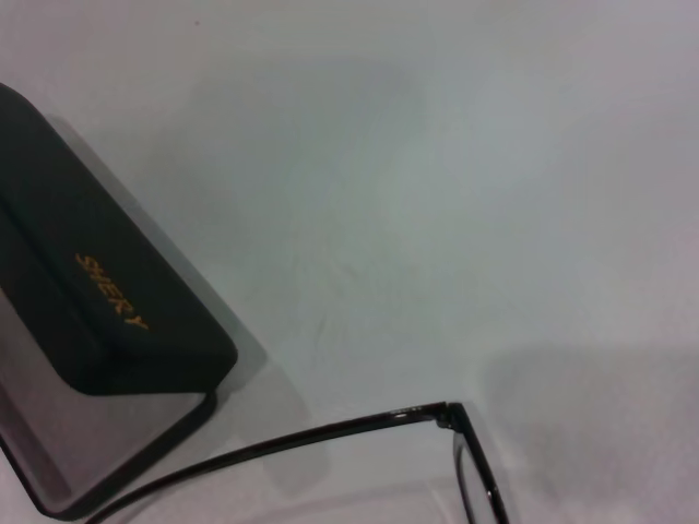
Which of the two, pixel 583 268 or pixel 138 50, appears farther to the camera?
pixel 138 50

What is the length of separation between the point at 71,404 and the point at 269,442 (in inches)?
2.84

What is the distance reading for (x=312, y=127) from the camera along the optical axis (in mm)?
318

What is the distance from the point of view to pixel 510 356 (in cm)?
26.0

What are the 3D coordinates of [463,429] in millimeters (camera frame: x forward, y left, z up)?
(248, -40, -62)

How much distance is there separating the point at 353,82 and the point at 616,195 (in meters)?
0.136

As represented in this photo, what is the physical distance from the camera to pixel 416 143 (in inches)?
12.26

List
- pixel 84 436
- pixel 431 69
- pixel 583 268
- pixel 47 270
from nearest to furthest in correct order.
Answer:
pixel 47 270, pixel 84 436, pixel 583 268, pixel 431 69

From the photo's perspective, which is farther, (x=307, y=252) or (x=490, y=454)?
(x=307, y=252)

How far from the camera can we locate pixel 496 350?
0.261m

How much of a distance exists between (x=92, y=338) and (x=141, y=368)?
0.063 feet

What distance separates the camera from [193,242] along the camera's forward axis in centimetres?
28.7

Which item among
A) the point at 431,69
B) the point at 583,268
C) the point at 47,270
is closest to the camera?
the point at 47,270

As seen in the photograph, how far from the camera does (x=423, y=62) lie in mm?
334

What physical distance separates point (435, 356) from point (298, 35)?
0.614 feet

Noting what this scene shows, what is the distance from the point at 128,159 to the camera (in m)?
0.309

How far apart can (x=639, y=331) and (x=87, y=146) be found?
256mm

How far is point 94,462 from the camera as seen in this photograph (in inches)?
9.19

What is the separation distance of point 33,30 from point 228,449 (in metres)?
0.251

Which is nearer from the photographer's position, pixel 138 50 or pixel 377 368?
pixel 377 368

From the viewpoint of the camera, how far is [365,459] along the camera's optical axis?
9.64 inches

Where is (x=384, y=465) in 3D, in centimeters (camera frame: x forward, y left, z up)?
(24.4, -1.0, -7.4)

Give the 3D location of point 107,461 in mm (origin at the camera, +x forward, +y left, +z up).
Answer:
(234, 87, -69)
